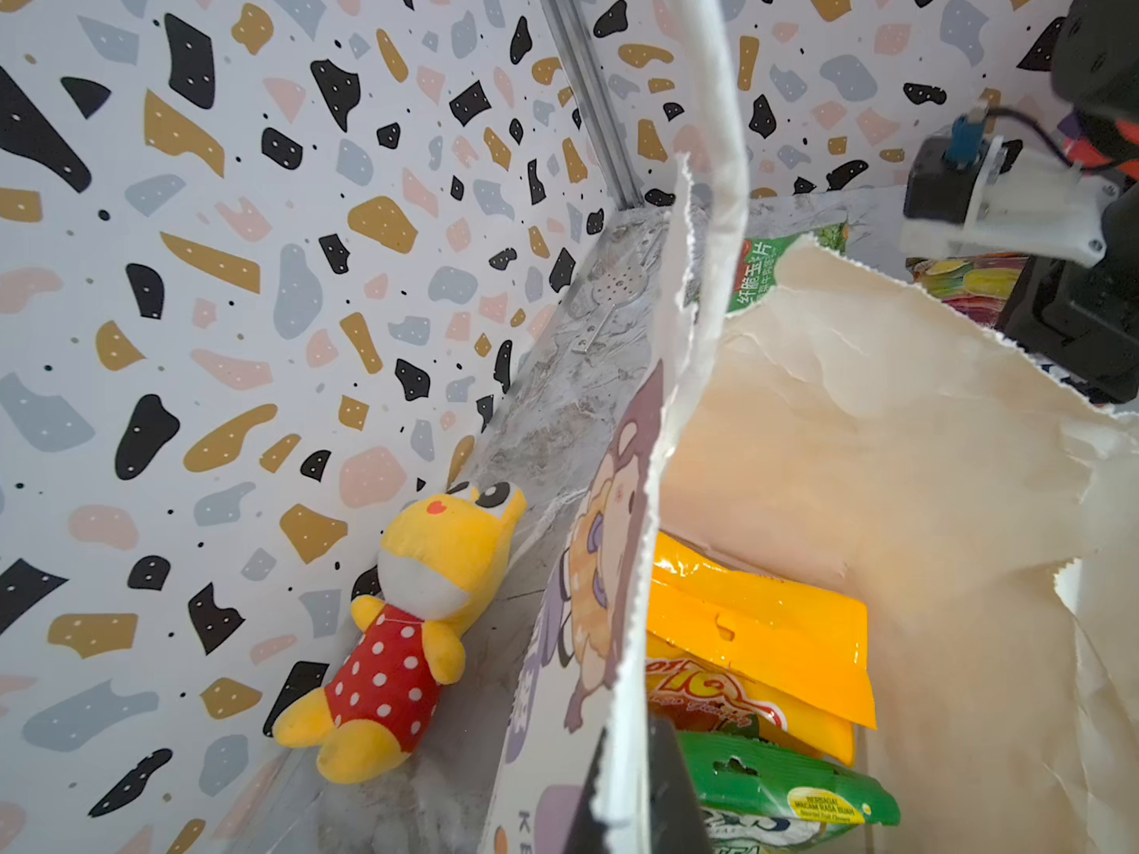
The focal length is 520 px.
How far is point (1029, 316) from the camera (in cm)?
25.1
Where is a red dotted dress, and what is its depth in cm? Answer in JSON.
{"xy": [386, 689], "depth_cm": 34.4}
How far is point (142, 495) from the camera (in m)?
0.34
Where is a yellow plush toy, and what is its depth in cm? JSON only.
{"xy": [444, 551], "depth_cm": 36.6}
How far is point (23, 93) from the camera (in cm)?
27.5
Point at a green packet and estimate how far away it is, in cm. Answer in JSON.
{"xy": [778, 799], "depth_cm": 17.5}
